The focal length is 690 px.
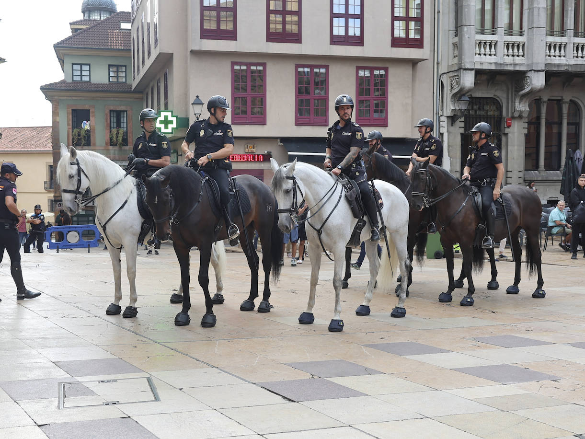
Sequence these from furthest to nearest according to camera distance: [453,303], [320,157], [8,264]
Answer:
[320,157], [8,264], [453,303]

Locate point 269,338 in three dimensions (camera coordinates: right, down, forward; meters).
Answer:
(-0.25, 1.31, 7.63)

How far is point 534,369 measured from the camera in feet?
20.6

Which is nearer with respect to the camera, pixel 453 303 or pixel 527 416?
pixel 527 416

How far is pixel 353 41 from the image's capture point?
28928 millimetres

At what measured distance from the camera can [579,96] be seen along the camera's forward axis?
30524 millimetres

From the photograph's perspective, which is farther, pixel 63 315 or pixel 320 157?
pixel 320 157

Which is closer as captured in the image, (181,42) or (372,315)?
(372,315)

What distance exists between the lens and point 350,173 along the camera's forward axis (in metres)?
9.01

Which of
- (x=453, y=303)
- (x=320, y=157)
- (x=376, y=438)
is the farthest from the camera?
(x=320, y=157)

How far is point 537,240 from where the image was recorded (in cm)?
1158

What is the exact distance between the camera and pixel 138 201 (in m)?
9.20

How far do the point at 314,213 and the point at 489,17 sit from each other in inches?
924

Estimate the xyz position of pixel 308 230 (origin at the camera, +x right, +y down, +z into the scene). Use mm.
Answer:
(197, 140, 8603)

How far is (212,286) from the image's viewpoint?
11755 mm

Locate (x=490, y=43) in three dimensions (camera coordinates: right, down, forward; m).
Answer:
(8.17, -7.25, 28.58)

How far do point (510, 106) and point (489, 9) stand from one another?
413 centimetres

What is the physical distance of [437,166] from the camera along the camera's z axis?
11105mm

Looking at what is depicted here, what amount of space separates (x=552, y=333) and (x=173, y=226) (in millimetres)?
4679

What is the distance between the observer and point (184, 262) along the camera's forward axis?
28.0ft

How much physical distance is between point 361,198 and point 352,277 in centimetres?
506

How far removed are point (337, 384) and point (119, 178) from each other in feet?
15.4

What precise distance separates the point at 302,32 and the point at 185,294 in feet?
71.2
